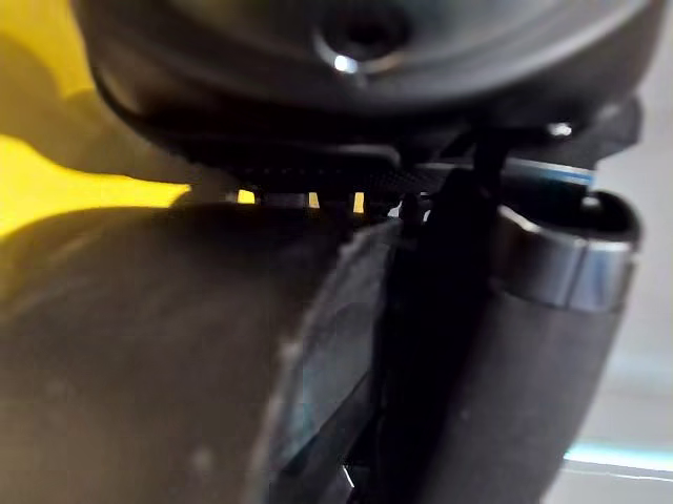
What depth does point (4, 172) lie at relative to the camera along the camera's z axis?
6.1 centimetres

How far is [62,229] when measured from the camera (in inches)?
2.45

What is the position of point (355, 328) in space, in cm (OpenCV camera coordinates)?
(0.1, 1.2, 6.5)

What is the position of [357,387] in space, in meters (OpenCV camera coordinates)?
(0.002, 0.026, 0.068)

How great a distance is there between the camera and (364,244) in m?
0.065

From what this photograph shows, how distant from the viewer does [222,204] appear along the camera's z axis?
0.241 feet

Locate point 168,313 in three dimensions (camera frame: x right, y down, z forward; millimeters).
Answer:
(-29, 7, 51)

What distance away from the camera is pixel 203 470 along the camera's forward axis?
39 millimetres

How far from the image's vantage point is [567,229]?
0.131 feet

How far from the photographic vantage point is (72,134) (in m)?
0.064

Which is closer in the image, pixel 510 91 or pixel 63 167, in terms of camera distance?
pixel 510 91

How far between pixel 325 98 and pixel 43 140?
6.0 cm

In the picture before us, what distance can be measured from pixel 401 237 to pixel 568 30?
0.049 m

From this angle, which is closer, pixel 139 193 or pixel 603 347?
pixel 603 347

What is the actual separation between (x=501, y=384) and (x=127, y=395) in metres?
0.054

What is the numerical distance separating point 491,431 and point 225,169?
7.0cm

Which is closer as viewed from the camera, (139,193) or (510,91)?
(510,91)

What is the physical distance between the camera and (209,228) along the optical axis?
63 millimetres

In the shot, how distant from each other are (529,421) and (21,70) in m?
0.111

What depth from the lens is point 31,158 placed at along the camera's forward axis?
61 mm

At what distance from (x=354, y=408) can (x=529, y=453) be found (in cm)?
3.3
